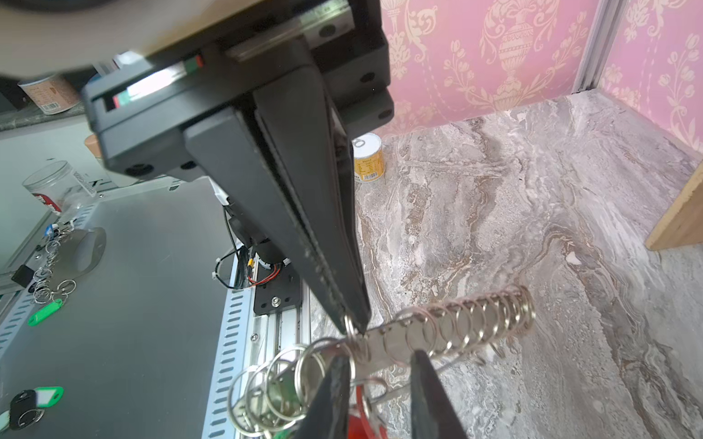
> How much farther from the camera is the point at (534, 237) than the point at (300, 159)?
About 361mm further away.
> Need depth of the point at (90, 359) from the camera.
It's about 484mm away.
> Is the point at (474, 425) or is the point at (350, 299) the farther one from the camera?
The farther one is the point at (474, 425).
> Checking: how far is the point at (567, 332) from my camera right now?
I'd estimate 368mm.
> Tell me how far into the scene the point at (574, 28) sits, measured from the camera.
Somewhere near 625mm.
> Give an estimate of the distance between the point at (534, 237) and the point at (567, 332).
About 139mm apart.
